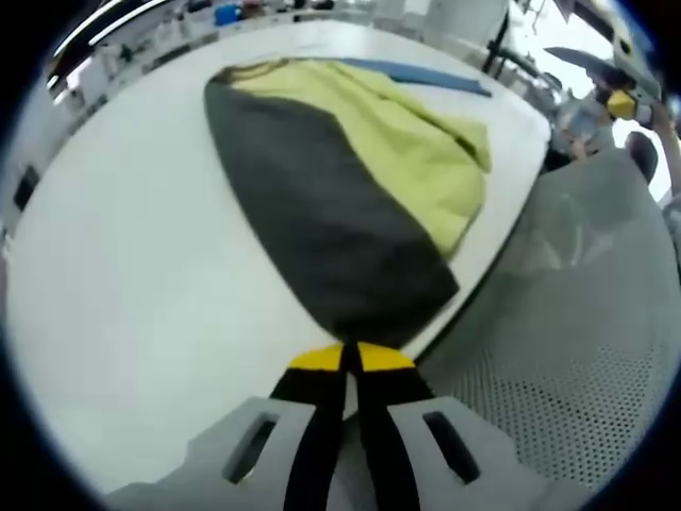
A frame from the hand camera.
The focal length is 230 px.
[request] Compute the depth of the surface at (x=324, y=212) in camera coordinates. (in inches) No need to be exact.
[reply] roughly 6 in
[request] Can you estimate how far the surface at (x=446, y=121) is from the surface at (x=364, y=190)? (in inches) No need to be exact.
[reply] roughly 5 in
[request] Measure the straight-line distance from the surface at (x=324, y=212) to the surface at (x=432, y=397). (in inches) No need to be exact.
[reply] roughly 5 in
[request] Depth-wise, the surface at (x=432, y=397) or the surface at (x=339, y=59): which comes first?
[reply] the surface at (x=432, y=397)
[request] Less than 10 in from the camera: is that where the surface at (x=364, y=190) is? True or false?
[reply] true
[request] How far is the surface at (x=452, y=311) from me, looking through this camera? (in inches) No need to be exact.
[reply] roughly 5 in
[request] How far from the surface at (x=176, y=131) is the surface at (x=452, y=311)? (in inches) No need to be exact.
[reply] roughly 14 in
